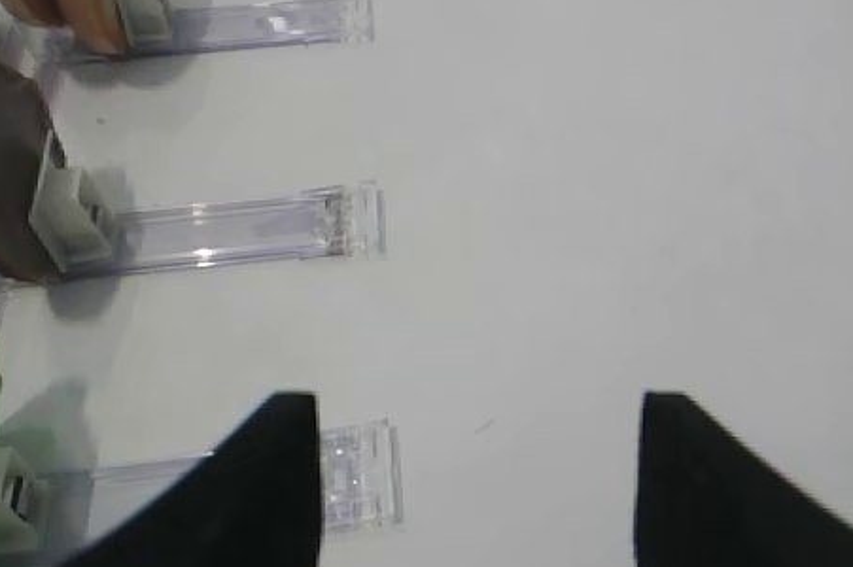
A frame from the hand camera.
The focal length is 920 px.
Question: Tell me how the hand must move, in its own frame, to be at the lettuce rack located at column 354, row 473.
Answer: It's 4.5 cm left, 13.3 cm down and 18.8 cm forward.

